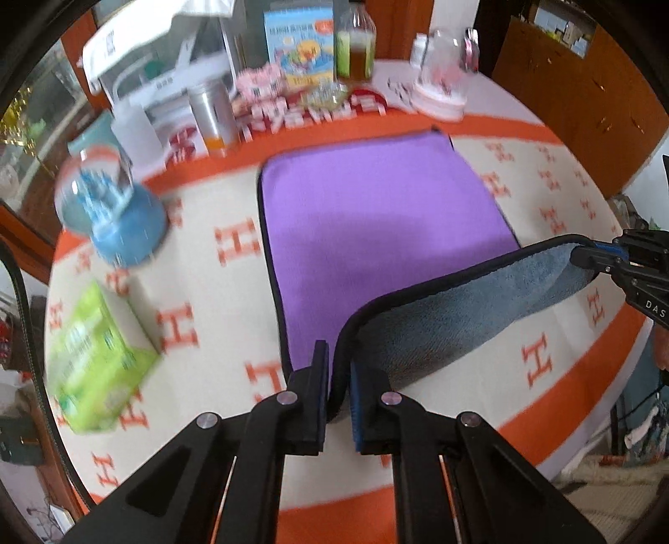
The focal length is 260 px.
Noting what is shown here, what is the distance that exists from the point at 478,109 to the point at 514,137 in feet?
0.333

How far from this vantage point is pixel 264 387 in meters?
0.202

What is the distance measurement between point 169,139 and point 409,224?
17.09 inches

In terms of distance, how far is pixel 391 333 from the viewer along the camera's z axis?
0.125 m

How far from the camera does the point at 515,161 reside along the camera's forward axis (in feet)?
1.063

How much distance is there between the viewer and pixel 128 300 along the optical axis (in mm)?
228

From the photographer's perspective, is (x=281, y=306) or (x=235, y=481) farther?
(x=281, y=306)

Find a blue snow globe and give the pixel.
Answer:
(113, 209)

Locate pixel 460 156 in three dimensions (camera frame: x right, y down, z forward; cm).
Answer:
(17.9, -17.9, 29.9)

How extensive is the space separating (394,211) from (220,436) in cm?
25.7

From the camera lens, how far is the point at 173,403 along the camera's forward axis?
192 mm

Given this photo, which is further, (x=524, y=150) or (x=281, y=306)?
(x=524, y=150)

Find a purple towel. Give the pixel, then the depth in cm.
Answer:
[376, 217], 26.0 cm

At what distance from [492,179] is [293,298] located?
1.057 ft

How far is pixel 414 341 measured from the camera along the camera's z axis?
0.133 m

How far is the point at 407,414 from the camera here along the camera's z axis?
0.068 meters

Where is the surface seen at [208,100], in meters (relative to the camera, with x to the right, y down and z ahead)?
(-0.154, -0.227, 0.231)

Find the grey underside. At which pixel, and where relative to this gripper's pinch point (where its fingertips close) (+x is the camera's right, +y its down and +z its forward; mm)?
(481,309), offset (100, -17, 22)

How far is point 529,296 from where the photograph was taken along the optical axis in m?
0.180

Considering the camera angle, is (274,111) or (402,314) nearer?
(402,314)

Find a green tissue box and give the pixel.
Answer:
(96, 356)
